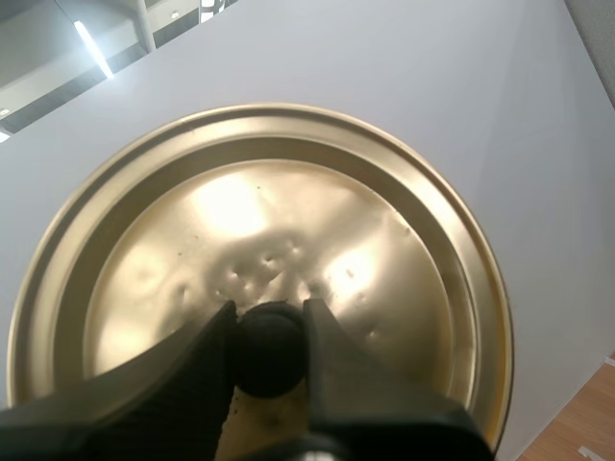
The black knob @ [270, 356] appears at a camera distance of 11.5 cm.
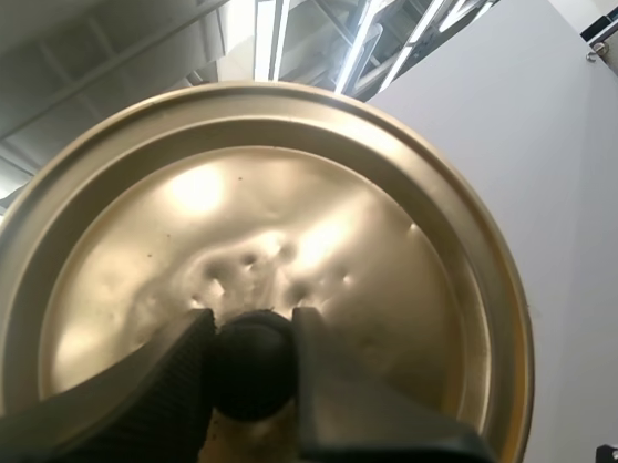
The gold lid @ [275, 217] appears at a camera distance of 15.0 cm.
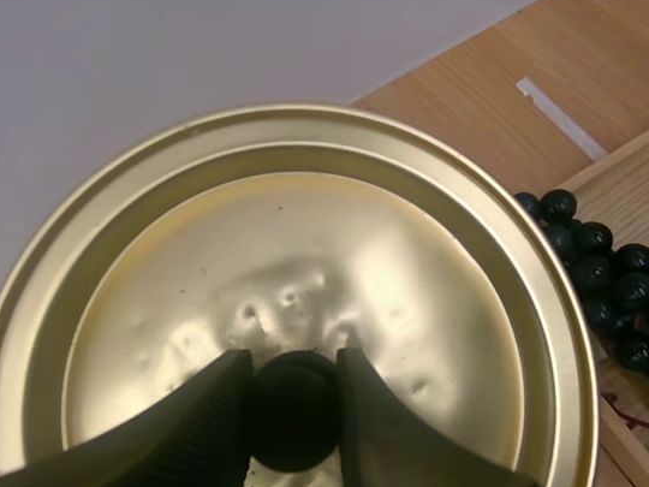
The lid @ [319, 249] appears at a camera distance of 15.4 cm.
